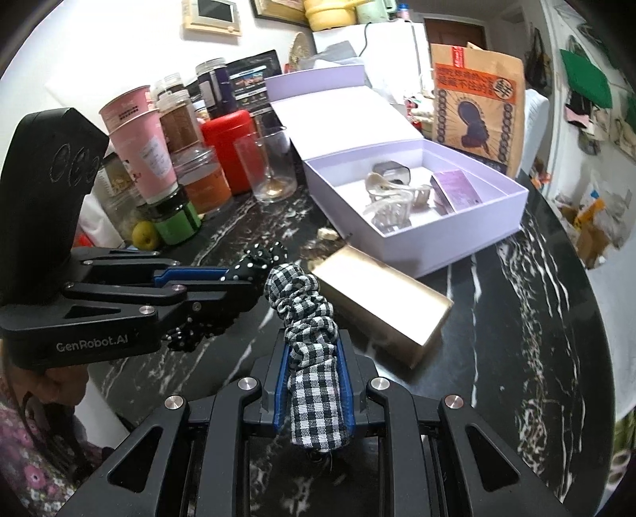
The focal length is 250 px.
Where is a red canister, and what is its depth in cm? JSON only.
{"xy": [219, 131], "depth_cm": 34.5}
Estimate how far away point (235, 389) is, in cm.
7.4
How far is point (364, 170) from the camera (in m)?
0.362
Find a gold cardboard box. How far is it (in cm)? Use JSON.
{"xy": [402, 311], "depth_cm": 14.9}
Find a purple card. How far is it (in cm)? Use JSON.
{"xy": [456, 193], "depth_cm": 24.4}
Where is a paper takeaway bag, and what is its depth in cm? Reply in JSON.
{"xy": [480, 108], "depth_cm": 24.4}
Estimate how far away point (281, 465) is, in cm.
12.1
